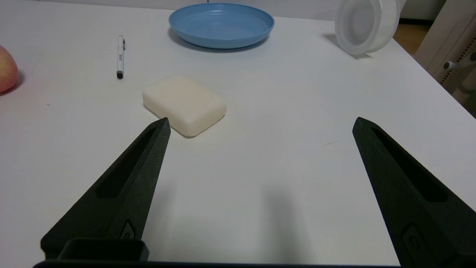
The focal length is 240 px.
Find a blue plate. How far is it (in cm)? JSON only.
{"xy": [222, 24], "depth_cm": 50.3}
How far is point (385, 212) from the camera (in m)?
0.09
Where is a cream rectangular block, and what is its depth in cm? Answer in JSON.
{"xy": [185, 105], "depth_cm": 26.2}
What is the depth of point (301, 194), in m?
0.22
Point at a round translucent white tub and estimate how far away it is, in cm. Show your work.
Location: (366, 24)
Edge pixels: (335, 27), (396, 27)
Size in pixels = 396 − 335 = 61 px
Real size ≈ 10.4 cm
Depth = focal length × real size ÷ size in pixels = 240 × 10.4 ÷ 61 = 40.9 cm
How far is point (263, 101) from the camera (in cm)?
32.1
